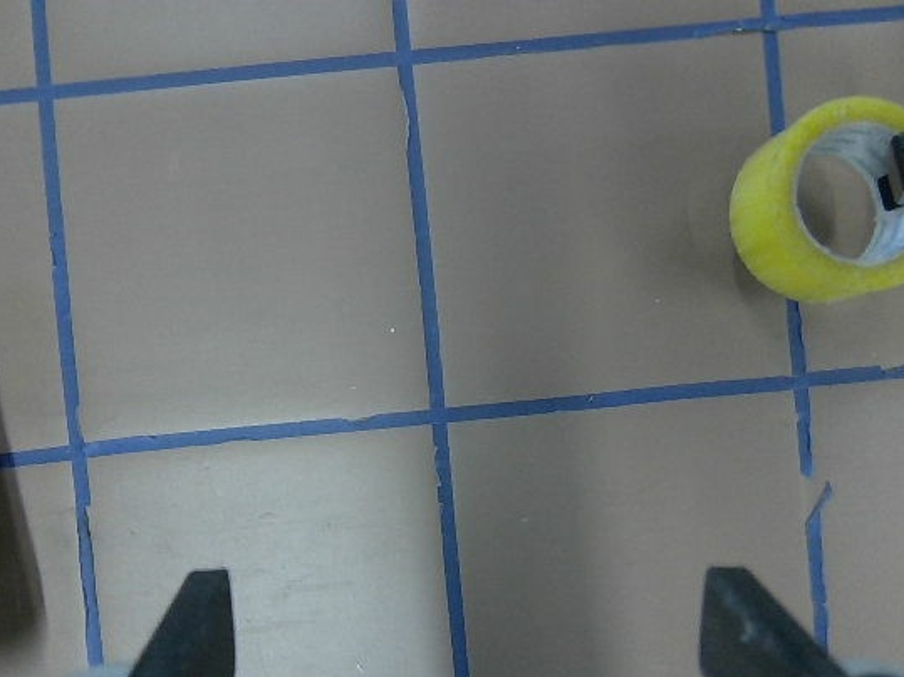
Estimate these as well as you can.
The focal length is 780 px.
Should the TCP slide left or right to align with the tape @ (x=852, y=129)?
Right.

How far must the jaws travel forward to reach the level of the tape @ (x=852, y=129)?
About 34.9 centimeters.

